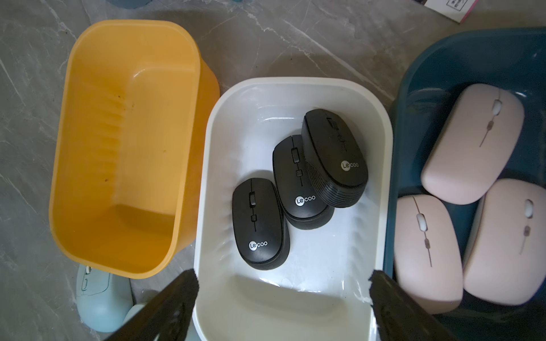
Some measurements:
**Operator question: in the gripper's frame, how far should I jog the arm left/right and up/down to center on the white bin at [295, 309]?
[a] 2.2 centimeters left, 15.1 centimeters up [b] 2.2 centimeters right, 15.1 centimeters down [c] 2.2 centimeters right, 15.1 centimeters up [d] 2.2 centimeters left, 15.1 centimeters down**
b

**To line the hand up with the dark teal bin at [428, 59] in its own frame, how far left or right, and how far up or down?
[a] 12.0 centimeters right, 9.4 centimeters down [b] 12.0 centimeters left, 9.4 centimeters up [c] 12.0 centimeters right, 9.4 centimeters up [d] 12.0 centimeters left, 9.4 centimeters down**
c

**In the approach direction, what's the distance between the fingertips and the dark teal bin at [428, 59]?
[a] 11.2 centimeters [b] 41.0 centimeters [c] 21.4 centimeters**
a

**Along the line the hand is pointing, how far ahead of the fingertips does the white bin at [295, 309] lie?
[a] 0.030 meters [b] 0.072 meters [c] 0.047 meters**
b

